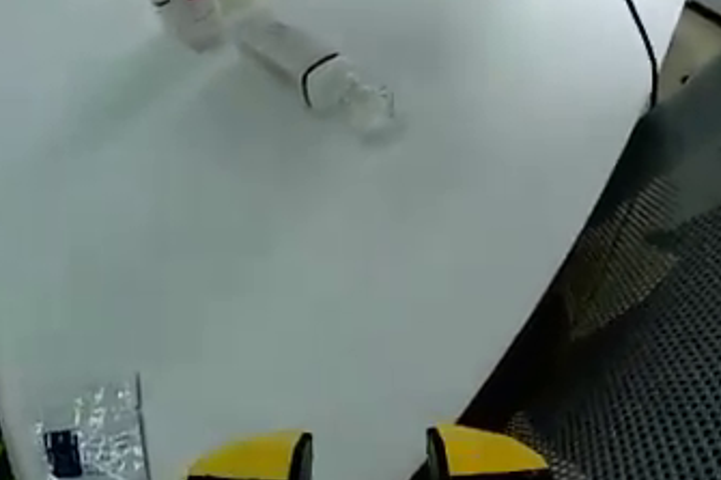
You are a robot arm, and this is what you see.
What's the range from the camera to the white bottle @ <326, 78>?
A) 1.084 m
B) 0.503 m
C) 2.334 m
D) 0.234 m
D) 0.234 m
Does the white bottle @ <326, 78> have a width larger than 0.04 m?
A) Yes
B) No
B) No
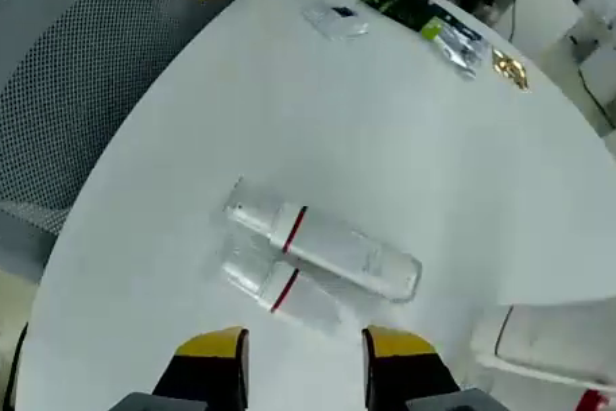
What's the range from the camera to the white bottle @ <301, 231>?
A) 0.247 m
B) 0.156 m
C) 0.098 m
B) 0.156 m
